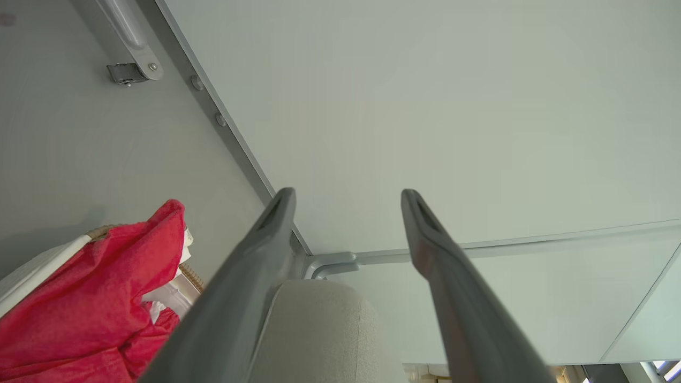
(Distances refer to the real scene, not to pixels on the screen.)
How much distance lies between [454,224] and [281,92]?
2.024 feet

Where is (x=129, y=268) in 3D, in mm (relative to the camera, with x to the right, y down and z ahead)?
(-235, 87, 285)

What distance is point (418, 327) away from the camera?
4.072 ft

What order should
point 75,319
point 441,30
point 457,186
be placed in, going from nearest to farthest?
point 75,319, point 441,30, point 457,186

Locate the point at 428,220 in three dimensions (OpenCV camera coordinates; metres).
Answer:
(0.029, 0.009, 0.084)

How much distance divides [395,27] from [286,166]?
0.432m

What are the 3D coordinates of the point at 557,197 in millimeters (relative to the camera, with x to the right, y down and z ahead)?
(566, 16, 662)

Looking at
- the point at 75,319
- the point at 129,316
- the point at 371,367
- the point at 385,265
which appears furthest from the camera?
the point at 385,265

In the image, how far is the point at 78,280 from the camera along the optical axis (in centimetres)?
26.2

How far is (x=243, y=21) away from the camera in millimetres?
501

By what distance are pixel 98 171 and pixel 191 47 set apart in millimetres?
320

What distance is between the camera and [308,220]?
86.0 cm

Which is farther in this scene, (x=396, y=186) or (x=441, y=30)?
(x=396, y=186)

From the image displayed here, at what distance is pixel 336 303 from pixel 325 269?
39.8 centimetres

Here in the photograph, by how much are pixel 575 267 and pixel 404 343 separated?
35.04 inches

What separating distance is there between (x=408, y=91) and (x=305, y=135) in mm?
266

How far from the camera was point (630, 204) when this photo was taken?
0.636 meters

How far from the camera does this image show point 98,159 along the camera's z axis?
1.399 feet

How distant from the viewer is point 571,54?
1.459ft

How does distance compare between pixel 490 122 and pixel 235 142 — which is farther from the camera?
pixel 235 142

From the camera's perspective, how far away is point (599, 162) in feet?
1.873

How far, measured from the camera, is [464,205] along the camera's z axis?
736 mm
